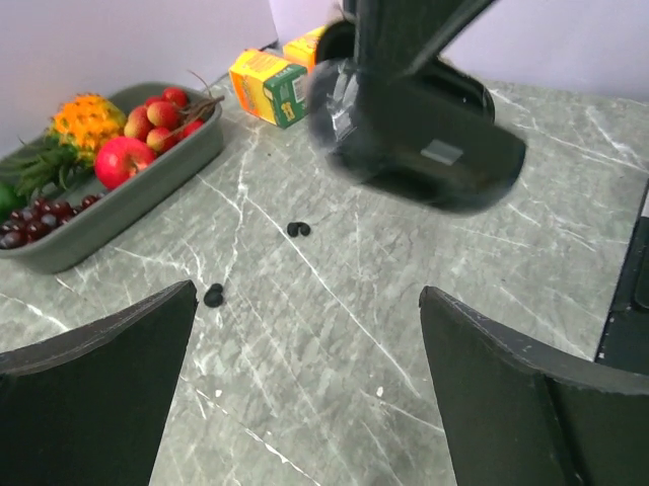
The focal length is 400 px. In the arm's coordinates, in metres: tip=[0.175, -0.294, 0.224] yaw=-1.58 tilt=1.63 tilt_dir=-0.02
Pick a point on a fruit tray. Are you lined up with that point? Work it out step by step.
Fruit tray: pixel (75, 240)
Going straight down, the gripper lands at: (356, 455)
Offset right in the image ≈ -0.318 m
Offset up in the image ≈ 0.232 m
Image right, in the arm's axes = (cos(yaw), sin(yaw)) = (cos(-1.58), sin(-1.58)) = (-0.009, -1.000)
Image up, in the arm's axes = (-sin(yaw), cos(yaw)) = (1.000, -0.009)
Move = offset right · image right + offset up · image up = -0.318 · (-0.009, -1.000) + 0.232 · (1.000, -0.009) = (0.235, 0.316) m
Target = tip + move = (0.175, -0.294) + (0.235, 0.316) = (0.410, 0.022) m
Length of the move = √(0.235² + 0.316²) = 0.394 m
Lined up (within 0.02 m)? 0.394 ≥ 0.02, so no
